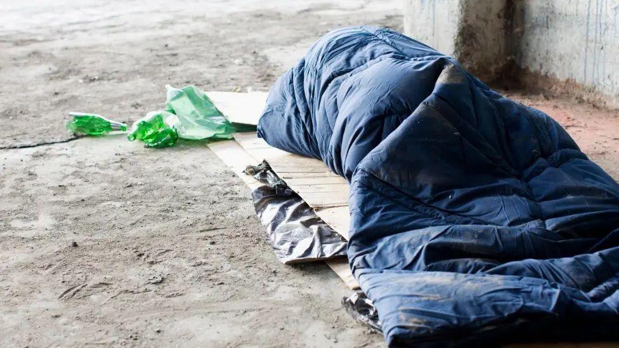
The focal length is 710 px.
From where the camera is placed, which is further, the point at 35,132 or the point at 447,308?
the point at 35,132

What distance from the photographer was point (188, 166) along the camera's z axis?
4.14 m

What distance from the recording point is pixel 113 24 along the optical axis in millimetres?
8516

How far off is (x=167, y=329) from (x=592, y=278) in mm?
1458

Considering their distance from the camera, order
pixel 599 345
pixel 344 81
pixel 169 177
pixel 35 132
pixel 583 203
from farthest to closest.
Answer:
pixel 35 132
pixel 169 177
pixel 344 81
pixel 583 203
pixel 599 345

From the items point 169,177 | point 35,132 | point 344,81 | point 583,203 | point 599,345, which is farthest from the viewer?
point 35,132

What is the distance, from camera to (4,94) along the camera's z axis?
5711 mm

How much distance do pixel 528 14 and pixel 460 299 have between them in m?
3.78

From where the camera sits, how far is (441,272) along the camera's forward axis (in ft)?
7.86

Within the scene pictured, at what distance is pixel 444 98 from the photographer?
289 cm

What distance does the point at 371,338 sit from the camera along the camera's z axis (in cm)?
239

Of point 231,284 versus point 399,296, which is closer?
point 399,296

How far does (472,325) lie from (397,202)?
69 cm

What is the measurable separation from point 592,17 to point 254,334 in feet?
11.8

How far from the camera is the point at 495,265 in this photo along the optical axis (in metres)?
2.40

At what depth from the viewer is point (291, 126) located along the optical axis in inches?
148

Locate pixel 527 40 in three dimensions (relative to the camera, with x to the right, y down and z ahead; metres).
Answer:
(1.70, -1.03, 5.49)

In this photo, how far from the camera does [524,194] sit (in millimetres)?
2738

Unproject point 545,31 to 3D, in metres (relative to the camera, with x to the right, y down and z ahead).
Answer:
(1.77, -1.07, 5.30)

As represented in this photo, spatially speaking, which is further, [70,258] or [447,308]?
[70,258]

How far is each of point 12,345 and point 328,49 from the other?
6.60ft

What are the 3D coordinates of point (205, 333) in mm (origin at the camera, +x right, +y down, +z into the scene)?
(-364, 555, 2463)

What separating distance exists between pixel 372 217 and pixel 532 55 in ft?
11.0
